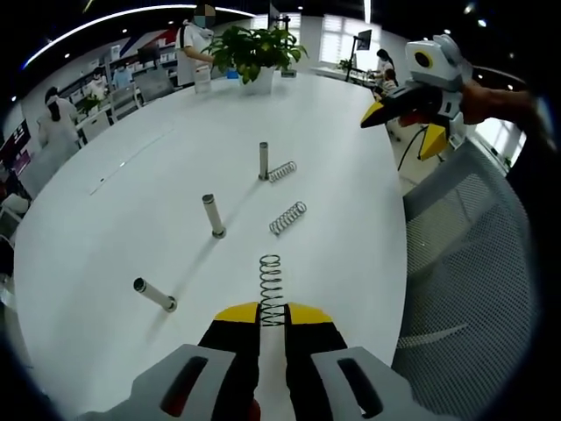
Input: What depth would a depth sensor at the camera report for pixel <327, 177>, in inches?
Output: 11.1
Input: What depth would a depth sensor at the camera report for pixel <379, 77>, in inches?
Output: 76.4
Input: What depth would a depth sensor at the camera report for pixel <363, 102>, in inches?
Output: 28.2
